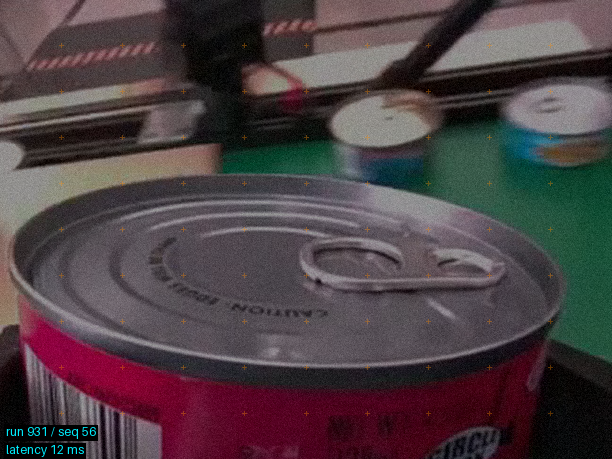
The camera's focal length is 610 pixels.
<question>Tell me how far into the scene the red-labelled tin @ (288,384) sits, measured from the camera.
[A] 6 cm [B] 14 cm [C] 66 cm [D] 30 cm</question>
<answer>[A]</answer>
